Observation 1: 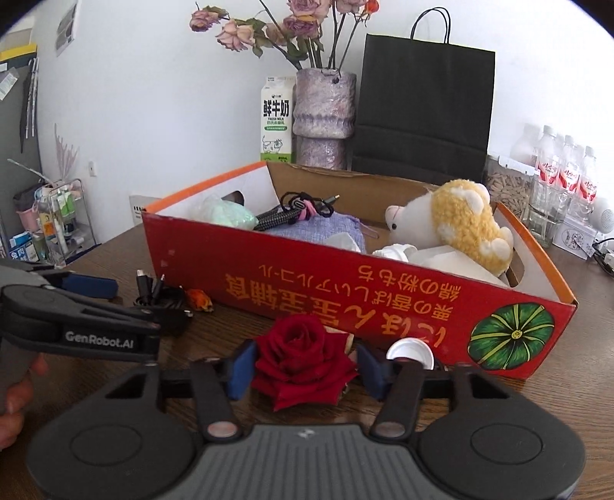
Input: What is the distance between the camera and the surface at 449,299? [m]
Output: 0.15 meters
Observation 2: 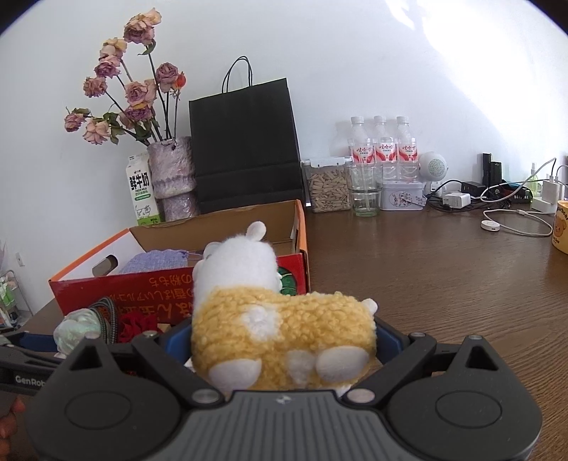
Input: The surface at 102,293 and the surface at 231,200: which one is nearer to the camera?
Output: the surface at 102,293
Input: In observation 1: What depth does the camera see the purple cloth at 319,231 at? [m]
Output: 0.26 meters
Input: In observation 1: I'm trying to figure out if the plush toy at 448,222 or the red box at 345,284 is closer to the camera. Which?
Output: the red box
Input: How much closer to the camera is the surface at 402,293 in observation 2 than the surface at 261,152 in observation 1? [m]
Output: 0.34 meters
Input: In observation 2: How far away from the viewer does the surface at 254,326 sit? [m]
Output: 0.10 meters
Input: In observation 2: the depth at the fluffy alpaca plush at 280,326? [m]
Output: 0.11 meters
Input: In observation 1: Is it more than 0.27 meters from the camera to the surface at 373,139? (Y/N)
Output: Y
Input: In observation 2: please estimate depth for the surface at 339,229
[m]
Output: 0.48 meters
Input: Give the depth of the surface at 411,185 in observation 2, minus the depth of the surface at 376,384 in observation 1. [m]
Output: 0.44 meters
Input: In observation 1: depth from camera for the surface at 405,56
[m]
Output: 0.39 meters
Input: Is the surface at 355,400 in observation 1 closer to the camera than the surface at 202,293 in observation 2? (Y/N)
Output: N
